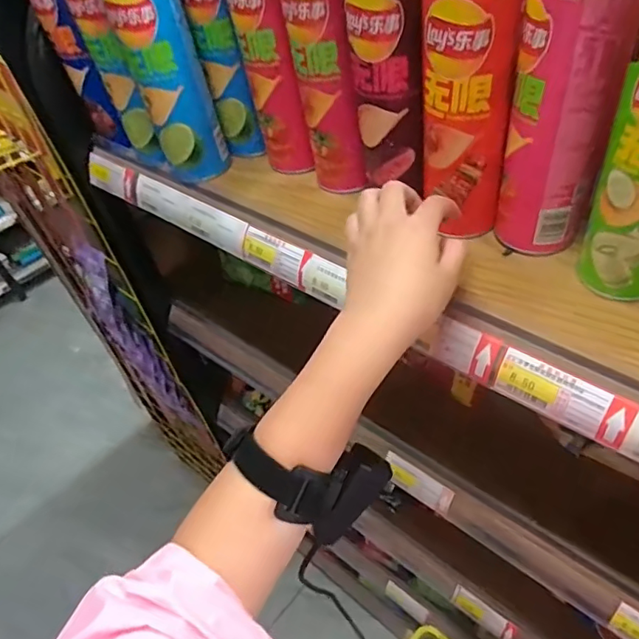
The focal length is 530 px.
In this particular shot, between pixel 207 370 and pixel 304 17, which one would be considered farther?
pixel 207 370

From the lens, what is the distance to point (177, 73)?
1.704 feet

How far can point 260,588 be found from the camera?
13.13 inches

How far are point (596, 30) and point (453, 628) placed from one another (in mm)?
964

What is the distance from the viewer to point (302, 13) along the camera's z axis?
43.1cm

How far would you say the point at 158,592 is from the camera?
11.55 inches

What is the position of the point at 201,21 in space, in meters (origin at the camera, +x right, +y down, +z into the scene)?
(-0.107, -0.277, 0.521)

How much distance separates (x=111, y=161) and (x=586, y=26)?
55.3 cm

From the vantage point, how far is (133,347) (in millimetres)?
893

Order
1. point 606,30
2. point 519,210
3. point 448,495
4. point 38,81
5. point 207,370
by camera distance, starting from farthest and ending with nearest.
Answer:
1. point 207,370
2. point 38,81
3. point 448,495
4. point 519,210
5. point 606,30

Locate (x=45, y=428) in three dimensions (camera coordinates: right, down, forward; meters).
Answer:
(-0.946, 0.384, 1.919)

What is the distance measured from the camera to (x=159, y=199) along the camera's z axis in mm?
615

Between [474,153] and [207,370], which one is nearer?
[474,153]

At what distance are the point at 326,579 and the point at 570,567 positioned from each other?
2.677ft

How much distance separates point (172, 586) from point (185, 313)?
67.1 centimetres

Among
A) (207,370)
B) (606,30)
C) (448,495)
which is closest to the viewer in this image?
(606,30)

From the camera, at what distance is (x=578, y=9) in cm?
30.2

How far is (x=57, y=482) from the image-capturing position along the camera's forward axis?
1.868 m

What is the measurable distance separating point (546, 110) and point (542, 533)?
0.417m

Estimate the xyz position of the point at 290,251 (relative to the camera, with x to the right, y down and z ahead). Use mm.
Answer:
(-26, -64, 510)

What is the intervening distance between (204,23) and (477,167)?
299mm

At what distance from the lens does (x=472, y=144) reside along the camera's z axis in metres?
0.400
